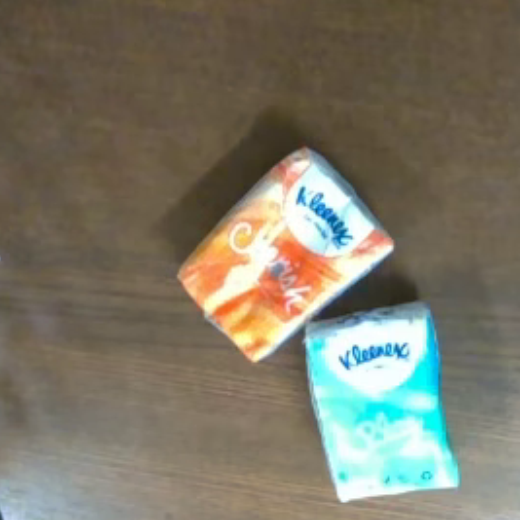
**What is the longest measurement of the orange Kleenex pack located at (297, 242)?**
7.8 cm

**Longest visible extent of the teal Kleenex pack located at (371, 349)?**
7.6 cm

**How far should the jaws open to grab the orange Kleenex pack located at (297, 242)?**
5.3 cm

